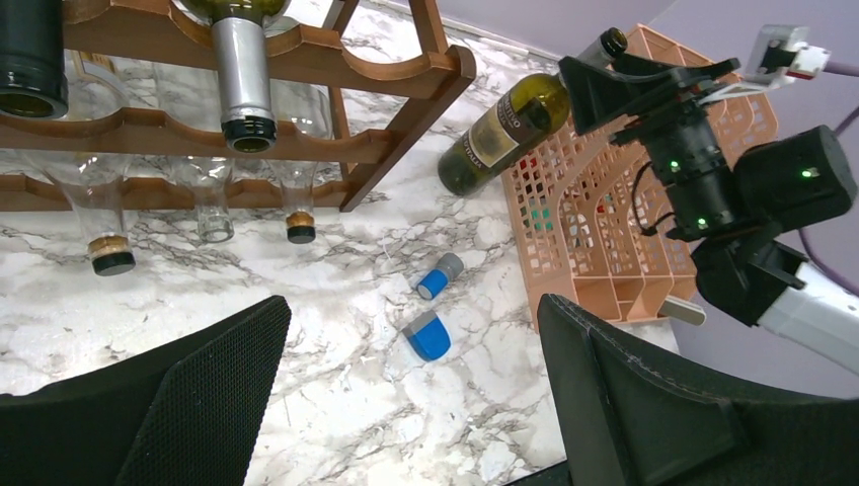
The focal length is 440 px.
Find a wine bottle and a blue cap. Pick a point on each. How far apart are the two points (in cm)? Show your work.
Wine bottle: pixel (529, 113), depth ≈ 49.8 cm
Blue cap: pixel (424, 333), depth ≈ 52.0 cm
Gap in the image plane ≈ 28.1 cm
Depth gap = 52.0 − 49.8 = 2.2 cm
Distance = √(gap in the image plane² + depth gap²) = √(28.1² + 2.2²) = 28.2 cm
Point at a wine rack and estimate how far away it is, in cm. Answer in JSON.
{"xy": [138, 29], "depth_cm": 23.0}
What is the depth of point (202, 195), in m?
0.426
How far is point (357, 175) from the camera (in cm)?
49.0
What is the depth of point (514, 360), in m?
0.603
